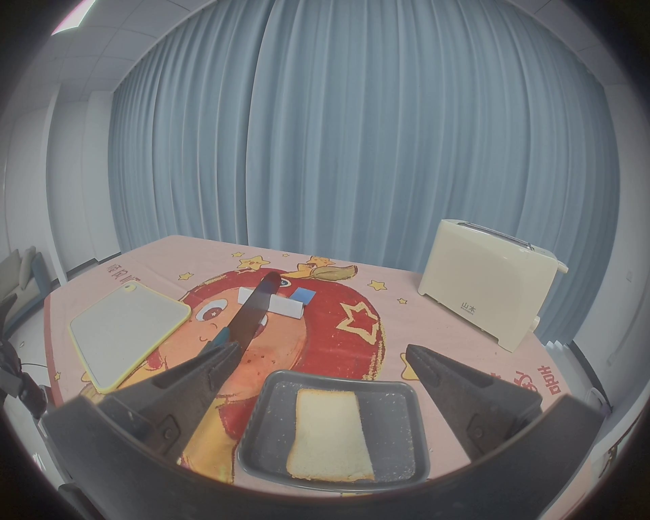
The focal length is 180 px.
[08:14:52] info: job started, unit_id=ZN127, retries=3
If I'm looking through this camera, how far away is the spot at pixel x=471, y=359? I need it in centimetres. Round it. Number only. 18
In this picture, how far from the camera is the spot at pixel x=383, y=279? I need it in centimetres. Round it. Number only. 39
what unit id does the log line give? ZN127
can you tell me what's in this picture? a robot gripper is over a table with a colorful cartoon tablecloth, with a slice of bread in a dark tray, a cream toaster, a pale board with a yellow-green rim and a knife-like object, in front of blue curtains.
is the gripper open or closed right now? it's open.
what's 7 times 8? 7 times 8 is 56.
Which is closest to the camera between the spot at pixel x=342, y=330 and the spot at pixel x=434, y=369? spot at pixel x=434, y=369
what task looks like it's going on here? it looks like the robot is about to pick up the bread, probably to toast it.
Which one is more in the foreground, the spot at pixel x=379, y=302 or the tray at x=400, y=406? tray at x=400, y=406
